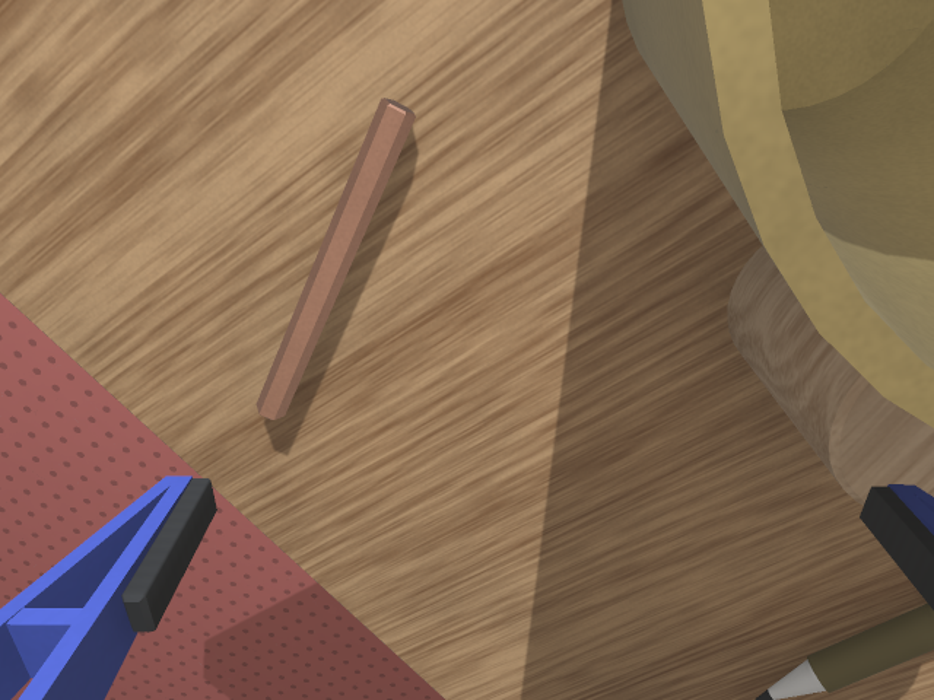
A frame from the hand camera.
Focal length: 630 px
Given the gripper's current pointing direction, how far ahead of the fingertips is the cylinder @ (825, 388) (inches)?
About 0.7 inches, forward only.
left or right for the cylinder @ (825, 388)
Pretty sure it's right.
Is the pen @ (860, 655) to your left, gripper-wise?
nope
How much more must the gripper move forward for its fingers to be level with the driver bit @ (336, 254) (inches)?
2.1 inches or so.
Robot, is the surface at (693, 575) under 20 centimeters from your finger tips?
yep
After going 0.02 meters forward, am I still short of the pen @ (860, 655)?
yep
